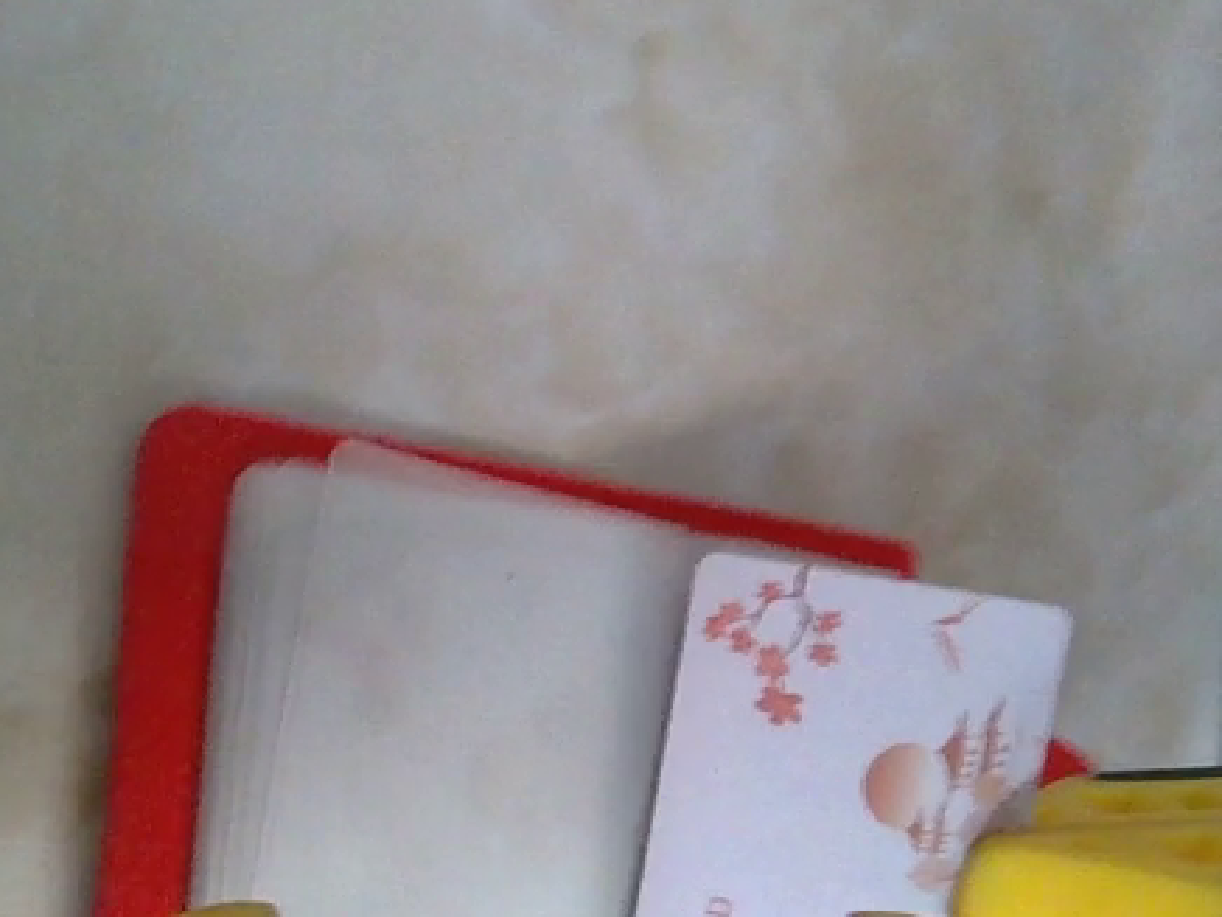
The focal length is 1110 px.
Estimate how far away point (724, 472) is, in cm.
18.6
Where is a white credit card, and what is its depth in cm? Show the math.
Position in the image: (853, 834)
Endpoints: (649, 838), (947, 891)
Apparent span = sqrt((947 - 649)^2 + (891 - 838)^2) = 303 px
Actual span: about 4.4 cm
Depth = focal length * actual span / apparent span = 1110 * 4.4 / 303 = 16.1 cm
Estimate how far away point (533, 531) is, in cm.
14.5
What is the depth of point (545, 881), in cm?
14.7
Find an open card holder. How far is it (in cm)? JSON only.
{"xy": [175, 694], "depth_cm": 11.9}
